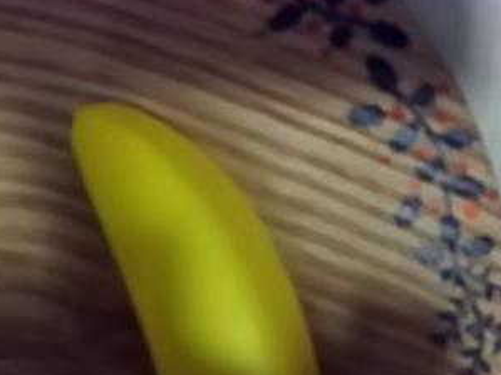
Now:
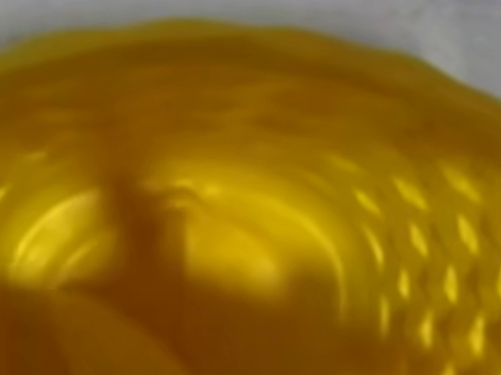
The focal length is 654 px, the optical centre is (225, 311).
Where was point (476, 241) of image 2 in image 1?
out of view
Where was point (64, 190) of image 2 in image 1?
out of view
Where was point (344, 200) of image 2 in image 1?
out of view
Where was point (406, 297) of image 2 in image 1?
out of view
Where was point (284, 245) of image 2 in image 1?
out of view
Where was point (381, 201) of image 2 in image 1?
out of view
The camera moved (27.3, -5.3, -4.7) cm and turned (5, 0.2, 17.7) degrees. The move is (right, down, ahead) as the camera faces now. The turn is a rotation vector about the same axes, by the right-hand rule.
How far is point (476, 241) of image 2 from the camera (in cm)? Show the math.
In image 1: out of view, so can't triangulate
Depth by eye ≈ 17.4 cm
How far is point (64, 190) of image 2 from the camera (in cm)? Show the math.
In image 1: out of view, so can't triangulate
Depth by eye ≈ 20.7 cm
